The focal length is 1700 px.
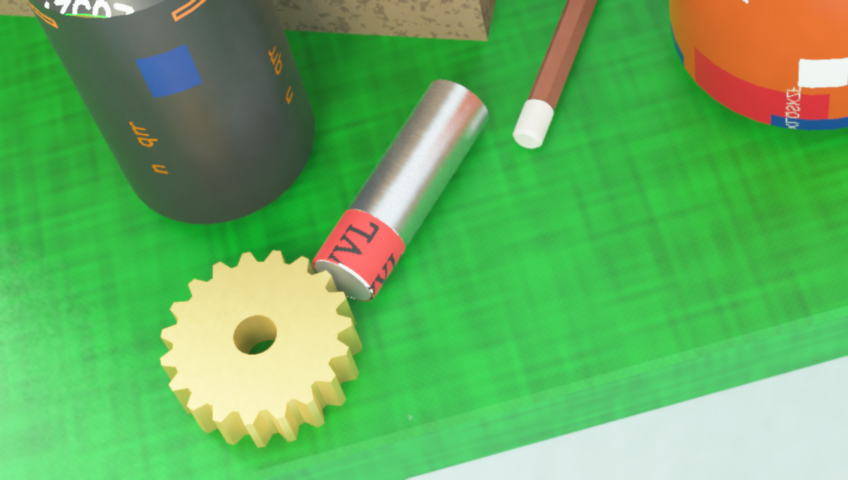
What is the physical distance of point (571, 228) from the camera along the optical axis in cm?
50.7

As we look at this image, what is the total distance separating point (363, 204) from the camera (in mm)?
498

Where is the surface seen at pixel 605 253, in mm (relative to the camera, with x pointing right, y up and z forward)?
(53, -4, 501)

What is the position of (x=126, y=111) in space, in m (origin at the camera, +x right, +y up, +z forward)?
(-0.083, 0.036, 0.473)

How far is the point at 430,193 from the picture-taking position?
505 millimetres

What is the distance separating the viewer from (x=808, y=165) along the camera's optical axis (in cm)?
50.6

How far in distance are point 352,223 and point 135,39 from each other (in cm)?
8.9

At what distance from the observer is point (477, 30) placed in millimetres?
544

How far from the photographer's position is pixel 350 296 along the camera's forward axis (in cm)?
50.5

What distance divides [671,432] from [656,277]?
0.664 meters

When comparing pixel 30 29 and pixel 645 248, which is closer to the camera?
pixel 645 248

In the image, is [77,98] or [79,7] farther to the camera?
[77,98]

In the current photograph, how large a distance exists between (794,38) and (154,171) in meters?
0.187

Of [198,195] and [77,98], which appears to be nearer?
[198,195]

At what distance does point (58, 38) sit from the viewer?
454 millimetres

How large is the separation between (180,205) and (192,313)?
3.8 centimetres

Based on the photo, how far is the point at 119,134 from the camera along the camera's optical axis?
487mm

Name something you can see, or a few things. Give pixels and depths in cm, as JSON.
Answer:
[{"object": "gear", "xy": [274, 374], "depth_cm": 47.9}]
